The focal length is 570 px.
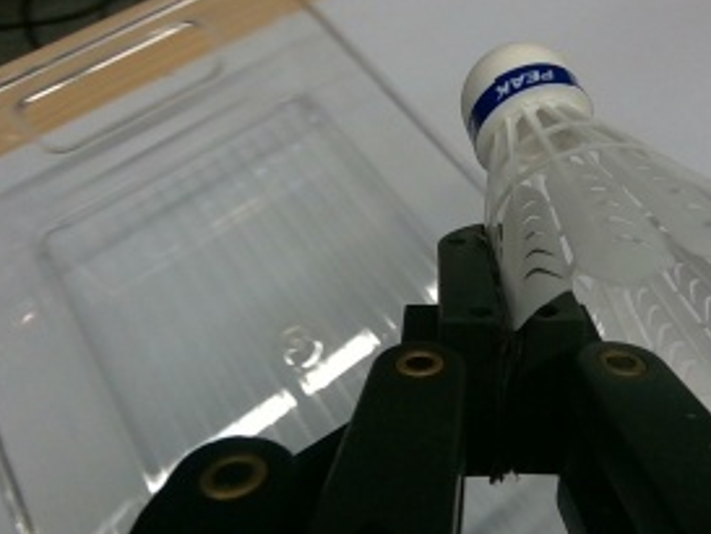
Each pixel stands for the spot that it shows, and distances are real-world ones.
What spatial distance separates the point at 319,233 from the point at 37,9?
1472 mm

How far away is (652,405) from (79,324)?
0.258 m

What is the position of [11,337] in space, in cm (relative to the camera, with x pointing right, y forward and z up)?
(-14.8, 26.9, -3.0)

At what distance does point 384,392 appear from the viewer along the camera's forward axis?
0.225 ft

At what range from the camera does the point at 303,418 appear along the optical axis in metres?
0.233

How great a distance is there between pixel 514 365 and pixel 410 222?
7.36 inches

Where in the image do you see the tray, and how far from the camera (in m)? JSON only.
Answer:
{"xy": [79, 240], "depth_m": 0.287}

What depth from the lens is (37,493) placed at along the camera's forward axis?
0.238 meters

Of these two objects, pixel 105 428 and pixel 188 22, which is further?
pixel 188 22

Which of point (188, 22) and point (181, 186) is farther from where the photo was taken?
point (188, 22)

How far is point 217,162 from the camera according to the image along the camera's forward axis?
29.5 cm

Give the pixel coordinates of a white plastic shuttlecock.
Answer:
(613, 220)

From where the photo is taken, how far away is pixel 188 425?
240 millimetres

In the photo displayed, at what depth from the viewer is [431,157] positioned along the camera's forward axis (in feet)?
0.913

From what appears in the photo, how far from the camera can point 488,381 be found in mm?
80

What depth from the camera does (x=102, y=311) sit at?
0.882ft

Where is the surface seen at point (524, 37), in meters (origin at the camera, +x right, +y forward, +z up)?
(0.095, 0.306, 0.129)

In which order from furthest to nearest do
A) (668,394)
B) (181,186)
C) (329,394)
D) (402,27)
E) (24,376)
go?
1. (402,27)
2. (181,186)
3. (24,376)
4. (329,394)
5. (668,394)

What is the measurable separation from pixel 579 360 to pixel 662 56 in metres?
0.286
